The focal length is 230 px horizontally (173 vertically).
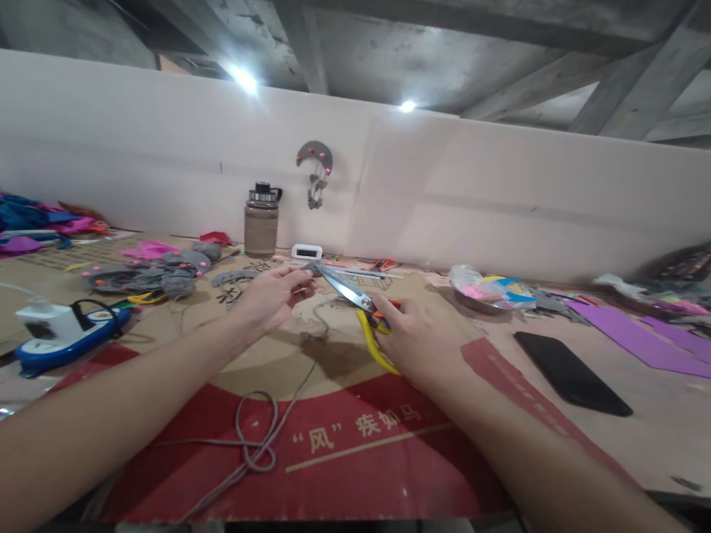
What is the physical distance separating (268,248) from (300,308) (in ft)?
1.021

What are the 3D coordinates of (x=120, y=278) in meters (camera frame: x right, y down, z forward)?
(-0.430, 0.029, 0.384)

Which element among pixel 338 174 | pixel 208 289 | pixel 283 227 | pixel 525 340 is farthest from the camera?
pixel 283 227

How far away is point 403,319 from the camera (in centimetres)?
26.6

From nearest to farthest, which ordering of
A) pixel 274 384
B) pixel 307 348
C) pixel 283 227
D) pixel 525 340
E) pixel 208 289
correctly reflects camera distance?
1. pixel 274 384
2. pixel 307 348
3. pixel 208 289
4. pixel 525 340
5. pixel 283 227

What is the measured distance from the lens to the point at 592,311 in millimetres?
687

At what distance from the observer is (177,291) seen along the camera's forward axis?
1.163 feet

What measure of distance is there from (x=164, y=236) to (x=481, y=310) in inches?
35.25

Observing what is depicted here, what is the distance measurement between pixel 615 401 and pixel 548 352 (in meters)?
0.100

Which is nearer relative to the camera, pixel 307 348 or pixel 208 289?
pixel 307 348

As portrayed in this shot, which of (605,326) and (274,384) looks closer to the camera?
(274,384)

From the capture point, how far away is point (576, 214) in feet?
2.204

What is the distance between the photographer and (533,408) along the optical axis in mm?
309

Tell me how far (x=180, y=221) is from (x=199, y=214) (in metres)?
0.068

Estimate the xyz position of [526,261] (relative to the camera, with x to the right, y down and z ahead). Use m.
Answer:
(0.524, -0.022, 0.789)

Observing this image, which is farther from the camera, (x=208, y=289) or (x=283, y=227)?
(x=283, y=227)

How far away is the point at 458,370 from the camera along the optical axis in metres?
0.252

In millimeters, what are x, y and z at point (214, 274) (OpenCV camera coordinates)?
(-302, 23, 469)

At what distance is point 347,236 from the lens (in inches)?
27.31

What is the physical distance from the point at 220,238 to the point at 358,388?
0.634 metres

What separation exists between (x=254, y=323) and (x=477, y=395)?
233 mm

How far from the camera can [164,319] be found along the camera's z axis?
32.3cm

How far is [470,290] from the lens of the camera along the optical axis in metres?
0.563
